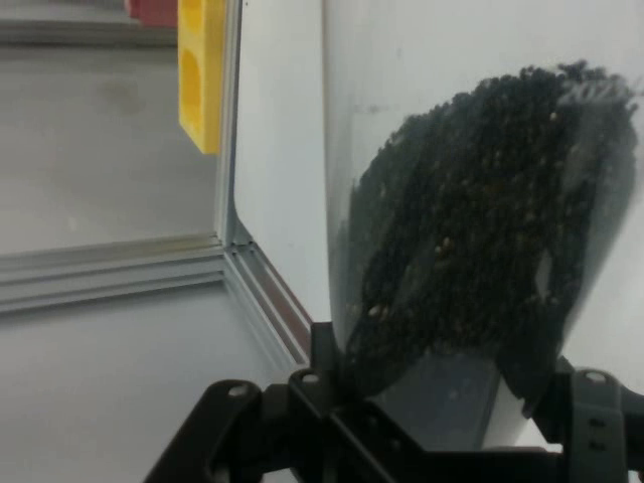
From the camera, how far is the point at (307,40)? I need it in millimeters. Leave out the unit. 520
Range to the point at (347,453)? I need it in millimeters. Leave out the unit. 106
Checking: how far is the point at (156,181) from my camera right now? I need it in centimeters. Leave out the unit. 124
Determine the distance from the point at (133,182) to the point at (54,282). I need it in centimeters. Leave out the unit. 42
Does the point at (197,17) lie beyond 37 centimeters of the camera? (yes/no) yes
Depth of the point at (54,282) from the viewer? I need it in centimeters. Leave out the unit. 83
